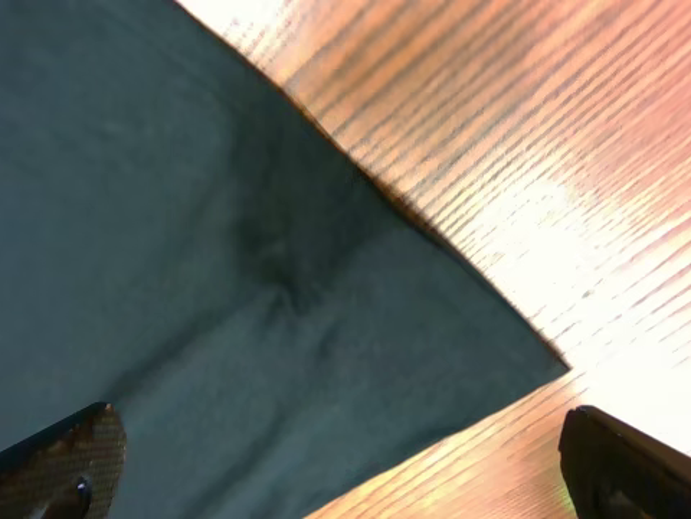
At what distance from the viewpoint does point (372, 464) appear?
290 mm

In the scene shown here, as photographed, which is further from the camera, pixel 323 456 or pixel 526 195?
pixel 323 456

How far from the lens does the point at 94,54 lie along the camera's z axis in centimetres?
17.3

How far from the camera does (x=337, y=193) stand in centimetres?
20.1

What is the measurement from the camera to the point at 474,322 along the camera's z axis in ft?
0.77

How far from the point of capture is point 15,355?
248 mm

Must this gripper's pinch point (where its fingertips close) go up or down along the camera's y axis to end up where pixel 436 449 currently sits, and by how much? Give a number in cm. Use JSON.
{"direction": "down", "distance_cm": 8.0}

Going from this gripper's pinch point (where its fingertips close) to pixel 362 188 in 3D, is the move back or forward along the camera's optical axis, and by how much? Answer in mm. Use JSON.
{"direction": "forward", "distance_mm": 104}

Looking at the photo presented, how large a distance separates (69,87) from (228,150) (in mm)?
64

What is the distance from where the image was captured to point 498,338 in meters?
0.24

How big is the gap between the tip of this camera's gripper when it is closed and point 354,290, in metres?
0.13

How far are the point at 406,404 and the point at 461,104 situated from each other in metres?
0.16

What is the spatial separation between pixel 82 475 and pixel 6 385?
0.763 feet

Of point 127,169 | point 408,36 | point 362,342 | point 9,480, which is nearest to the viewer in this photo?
point 9,480

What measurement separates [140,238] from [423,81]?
0.14 metres

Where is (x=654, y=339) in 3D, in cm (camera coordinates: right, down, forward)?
(15.8, 4.1, 23.9)

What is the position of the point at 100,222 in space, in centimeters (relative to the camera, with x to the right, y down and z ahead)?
(-11.0, -1.7, 20.8)

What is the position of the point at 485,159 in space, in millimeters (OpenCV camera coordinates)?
(58, -41, 192)

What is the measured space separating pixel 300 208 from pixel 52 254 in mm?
120

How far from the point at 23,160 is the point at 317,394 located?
179 millimetres

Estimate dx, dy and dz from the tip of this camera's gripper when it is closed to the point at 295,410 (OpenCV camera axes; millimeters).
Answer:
(-27, 51, 171)

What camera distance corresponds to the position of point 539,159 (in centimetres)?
19.2

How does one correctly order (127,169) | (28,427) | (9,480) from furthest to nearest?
1. (28,427)
2. (127,169)
3. (9,480)

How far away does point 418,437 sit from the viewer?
0.906 ft

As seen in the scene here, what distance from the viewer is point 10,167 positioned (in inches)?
7.68

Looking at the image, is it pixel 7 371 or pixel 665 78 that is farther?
pixel 7 371

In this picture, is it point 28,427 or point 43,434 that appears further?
point 28,427
